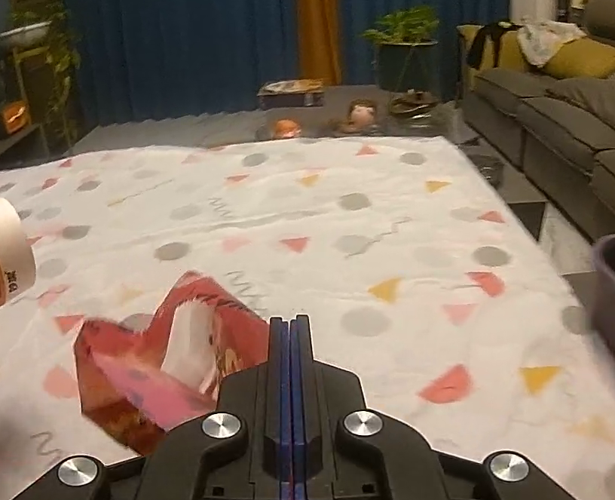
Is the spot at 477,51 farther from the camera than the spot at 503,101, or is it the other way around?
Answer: the spot at 477,51
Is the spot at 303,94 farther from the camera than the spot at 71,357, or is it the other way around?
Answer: the spot at 303,94
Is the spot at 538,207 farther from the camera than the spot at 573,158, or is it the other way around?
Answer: the spot at 573,158
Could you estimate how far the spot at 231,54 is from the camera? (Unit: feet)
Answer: about 9.9 feet
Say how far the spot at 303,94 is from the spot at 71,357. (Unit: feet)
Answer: about 5.2 feet
